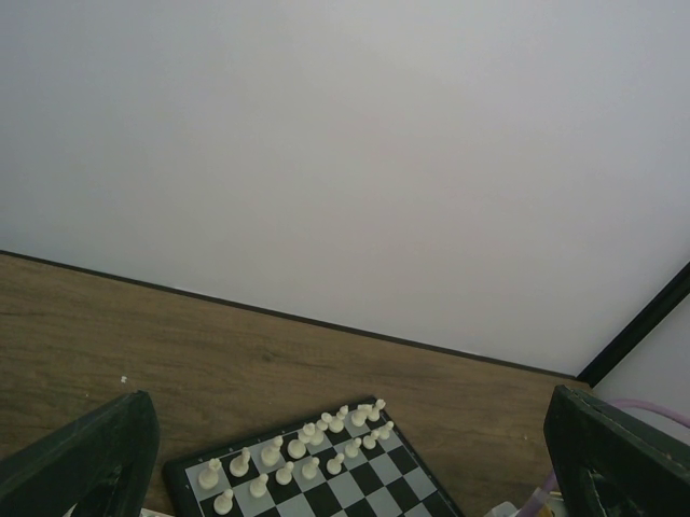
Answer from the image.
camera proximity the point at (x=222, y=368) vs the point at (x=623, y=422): the point at (x=623, y=422)
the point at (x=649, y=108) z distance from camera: 622mm
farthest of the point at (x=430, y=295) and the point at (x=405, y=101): the point at (x=430, y=295)
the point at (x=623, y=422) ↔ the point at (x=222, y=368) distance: 506mm
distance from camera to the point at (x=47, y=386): 410mm
